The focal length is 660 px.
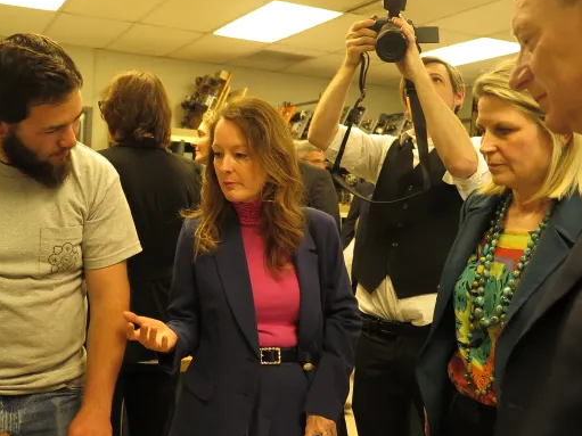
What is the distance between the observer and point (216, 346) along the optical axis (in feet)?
5.39

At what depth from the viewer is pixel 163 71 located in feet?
21.7

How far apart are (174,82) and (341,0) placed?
252 cm

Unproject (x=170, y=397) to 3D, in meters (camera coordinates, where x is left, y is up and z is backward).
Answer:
(0.41, -0.61, -2.18)

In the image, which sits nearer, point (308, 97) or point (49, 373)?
point (49, 373)

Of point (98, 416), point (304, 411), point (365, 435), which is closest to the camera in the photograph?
point (98, 416)

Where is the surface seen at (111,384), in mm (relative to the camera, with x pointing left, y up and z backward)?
(404, -374, -1430)

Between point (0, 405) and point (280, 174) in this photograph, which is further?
point (280, 174)

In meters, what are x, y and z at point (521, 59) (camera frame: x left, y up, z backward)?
(-0.38, 0.26, -1.14)

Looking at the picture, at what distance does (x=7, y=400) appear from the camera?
1.37 m

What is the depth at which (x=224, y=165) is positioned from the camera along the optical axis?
1814 mm

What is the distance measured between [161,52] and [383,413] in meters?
5.14

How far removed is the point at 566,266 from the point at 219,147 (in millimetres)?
1172

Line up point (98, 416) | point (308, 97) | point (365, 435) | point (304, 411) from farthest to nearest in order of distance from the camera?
point (308, 97) > point (365, 435) > point (304, 411) > point (98, 416)

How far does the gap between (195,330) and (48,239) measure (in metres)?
0.47

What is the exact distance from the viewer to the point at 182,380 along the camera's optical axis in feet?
5.67

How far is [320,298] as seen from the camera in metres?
1.77

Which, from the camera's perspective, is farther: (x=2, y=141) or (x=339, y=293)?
(x=339, y=293)

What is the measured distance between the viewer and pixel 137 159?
230 centimetres

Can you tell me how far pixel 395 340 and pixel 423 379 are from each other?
1.39ft

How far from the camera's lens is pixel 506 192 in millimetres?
1712

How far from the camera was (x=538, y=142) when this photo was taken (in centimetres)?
159

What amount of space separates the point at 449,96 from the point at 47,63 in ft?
4.63
